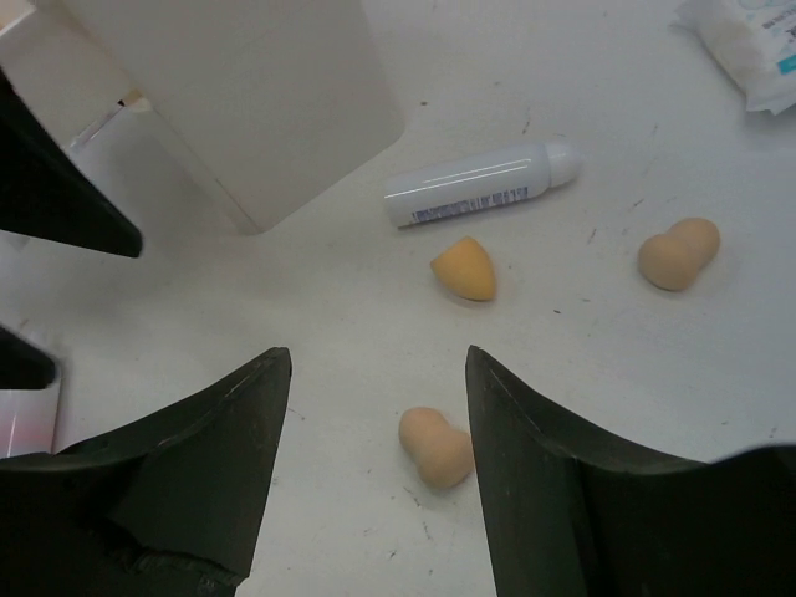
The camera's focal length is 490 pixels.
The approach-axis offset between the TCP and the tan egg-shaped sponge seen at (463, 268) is sixteen centimetres.
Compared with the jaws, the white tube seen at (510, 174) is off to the right.
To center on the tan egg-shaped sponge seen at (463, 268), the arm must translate right.
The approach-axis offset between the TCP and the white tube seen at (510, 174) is twenty-three centimetres.
